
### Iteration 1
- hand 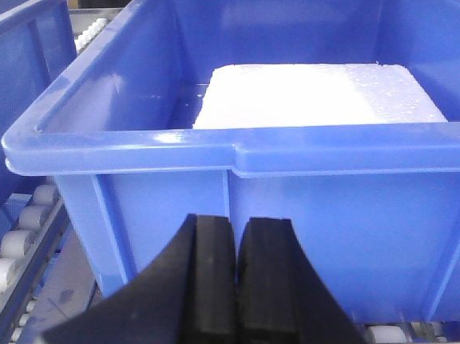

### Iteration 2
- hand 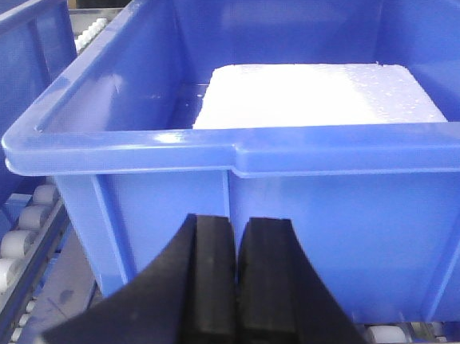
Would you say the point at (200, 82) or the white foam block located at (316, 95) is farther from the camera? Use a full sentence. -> From the camera's viewpoint, the farther of the point at (200, 82) and the white foam block located at (316, 95) is the point at (200, 82).
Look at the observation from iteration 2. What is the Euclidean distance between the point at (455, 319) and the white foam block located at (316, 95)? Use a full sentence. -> Measured in 3D, the distance from the point at (455, 319) to the white foam block located at (316, 95) is 24.6 cm.
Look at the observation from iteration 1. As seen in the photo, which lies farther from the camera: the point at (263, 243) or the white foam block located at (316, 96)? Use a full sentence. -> Between the point at (263, 243) and the white foam block located at (316, 96), the more distant from the lens is the white foam block located at (316, 96).
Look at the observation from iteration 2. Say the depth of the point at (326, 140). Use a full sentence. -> The image puts the point at (326, 140) at a depth of 17.8 cm.
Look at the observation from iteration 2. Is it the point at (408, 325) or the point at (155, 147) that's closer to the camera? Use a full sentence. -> Between the point at (155, 147) and the point at (408, 325), the nearer to the camera turns out to be the point at (155, 147).
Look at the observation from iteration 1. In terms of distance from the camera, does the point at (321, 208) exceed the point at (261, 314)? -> Yes
